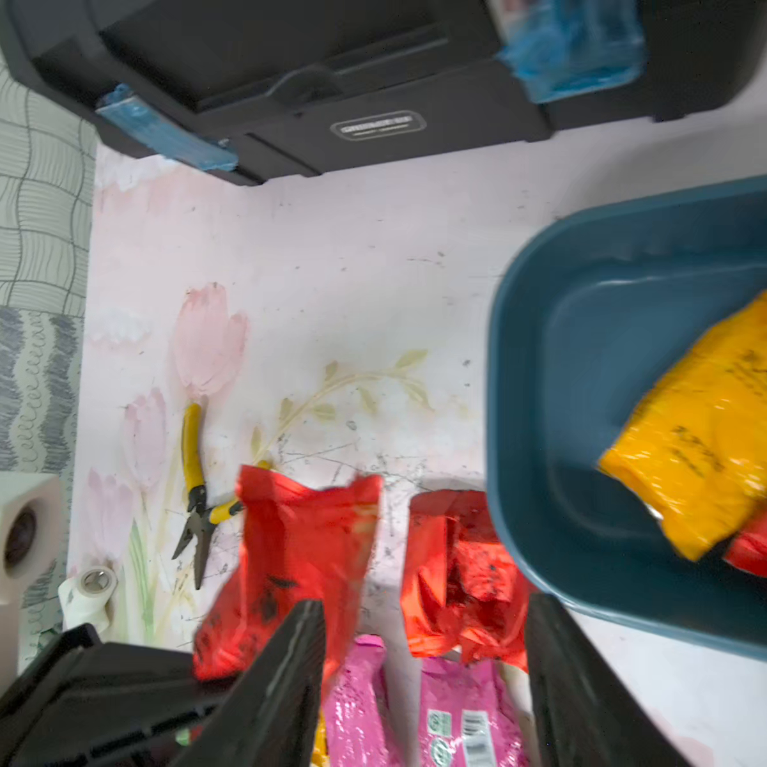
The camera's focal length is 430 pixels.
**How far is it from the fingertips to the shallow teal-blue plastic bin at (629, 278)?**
I estimate 20.9 centimetres.

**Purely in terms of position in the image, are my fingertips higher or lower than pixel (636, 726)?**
The fingertips are higher in the image.

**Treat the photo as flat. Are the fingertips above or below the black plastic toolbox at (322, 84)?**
In the photo, the fingertips are below the black plastic toolbox at (322, 84).

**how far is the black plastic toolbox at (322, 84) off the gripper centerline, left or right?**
Close to 5.2 centimetres to the left.

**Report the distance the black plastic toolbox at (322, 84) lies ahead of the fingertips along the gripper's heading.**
About 19.4 centimetres.

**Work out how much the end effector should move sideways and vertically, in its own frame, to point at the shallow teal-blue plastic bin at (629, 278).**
It's 11.3 centimetres to the right and 2.7 centimetres up.

